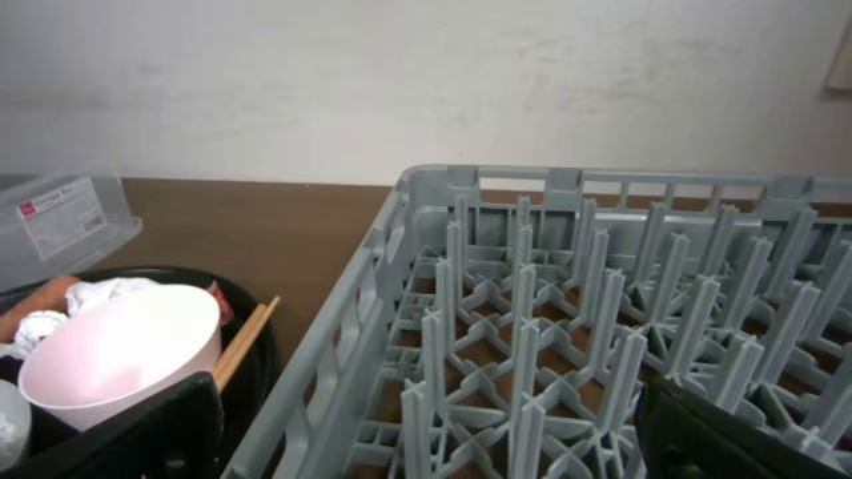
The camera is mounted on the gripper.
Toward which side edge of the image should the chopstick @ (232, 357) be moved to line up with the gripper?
right
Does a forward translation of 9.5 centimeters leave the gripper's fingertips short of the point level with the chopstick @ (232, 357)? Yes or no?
yes
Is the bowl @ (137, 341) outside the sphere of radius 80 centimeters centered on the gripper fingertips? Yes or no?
no
